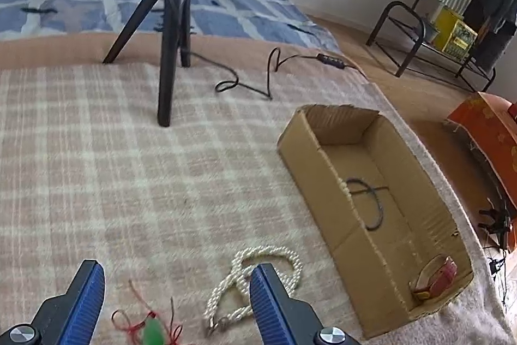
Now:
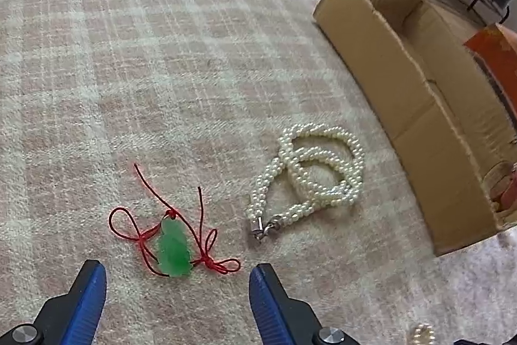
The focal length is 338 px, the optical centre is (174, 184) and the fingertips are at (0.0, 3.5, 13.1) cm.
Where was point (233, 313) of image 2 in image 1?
out of view
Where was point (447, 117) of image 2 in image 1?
[368, 236]
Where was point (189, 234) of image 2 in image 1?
[163, 327]
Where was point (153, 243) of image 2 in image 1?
[140, 332]
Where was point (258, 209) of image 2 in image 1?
[211, 312]
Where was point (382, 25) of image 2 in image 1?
[324, 161]
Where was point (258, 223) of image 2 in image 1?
[210, 322]
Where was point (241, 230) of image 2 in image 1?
[200, 325]
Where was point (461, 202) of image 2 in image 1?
[385, 297]
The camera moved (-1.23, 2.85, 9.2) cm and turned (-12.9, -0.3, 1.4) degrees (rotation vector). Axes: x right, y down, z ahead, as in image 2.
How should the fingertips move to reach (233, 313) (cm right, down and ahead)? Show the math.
Match in image 1: out of view, so can't triangulate
Depth by eye ≈ 15.8 cm
Right of the camera ≈ 2.9 cm
Down from the camera ≈ 6.4 cm
Offset = (right, down, depth) - fingertips = (2.9, 6.4, 15.8) - (0.0, 3.5, 13.1) = (2.9, 2.9, 2.7) cm
Would closing now pinch that exact spot? no
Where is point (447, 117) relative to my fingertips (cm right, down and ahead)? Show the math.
Match in image 1: (368, 236)
Lens distortion: too large to triangulate
Depth by eye ≈ 17.0 cm
Right of the camera ≈ 18.6 cm
Down from the camera ≈ -4.6 cm
Offset = (right, down, depth) - fingertips = (18.6, -4.6, 17.0) - (0.0, 3.5, 13.1) = (18.6, -8.1, 3.9) cm
Would closing now pinch that exact spot? no
